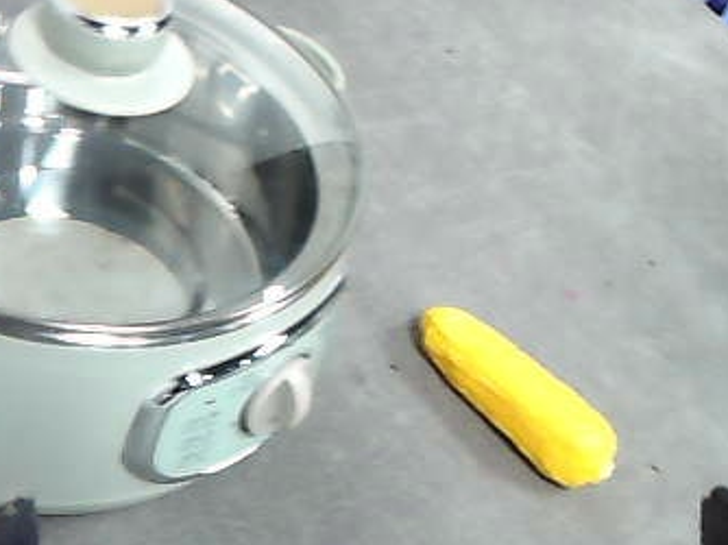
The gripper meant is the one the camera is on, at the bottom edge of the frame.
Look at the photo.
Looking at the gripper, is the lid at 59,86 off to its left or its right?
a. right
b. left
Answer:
b.
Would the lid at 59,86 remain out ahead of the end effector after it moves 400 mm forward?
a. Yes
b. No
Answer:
b.
